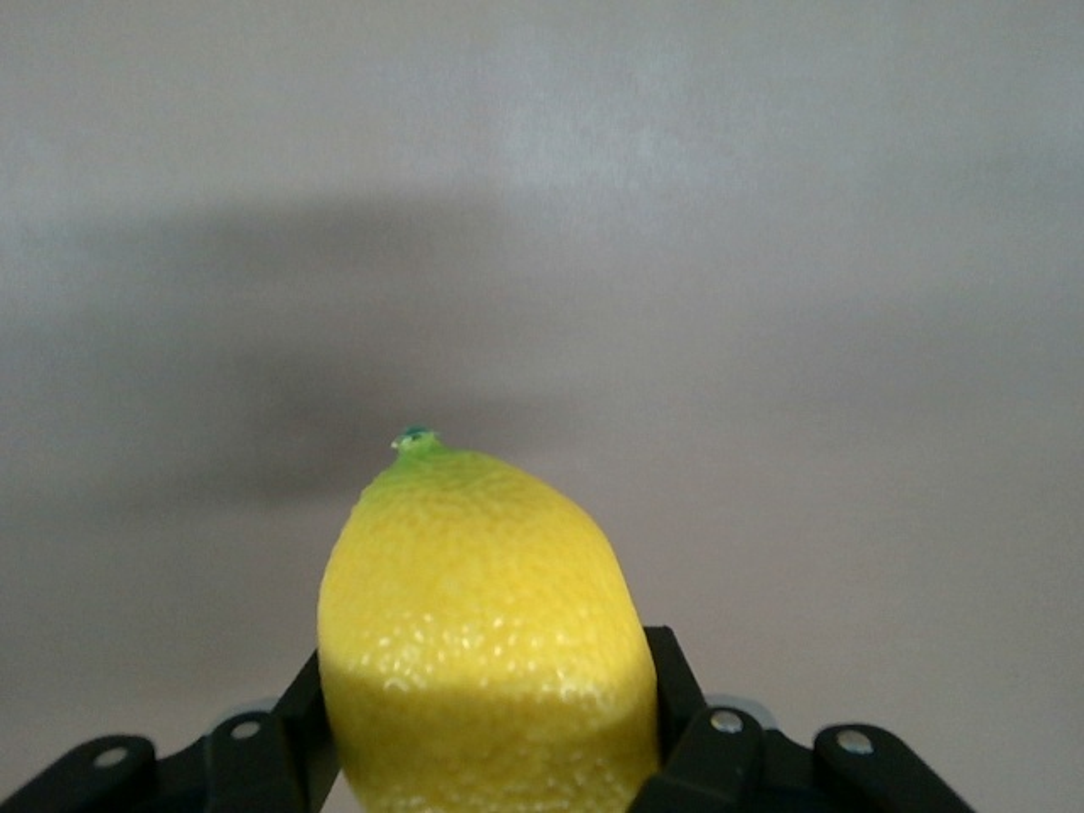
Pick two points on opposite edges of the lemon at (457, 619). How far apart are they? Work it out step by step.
True span: about 5.9 cm
Opposite edges: (319, 619), (637, 619)
Span in the image = 637 - 319 = 318 px
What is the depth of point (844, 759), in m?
0.099
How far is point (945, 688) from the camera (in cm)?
44.5
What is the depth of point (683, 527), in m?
0.386
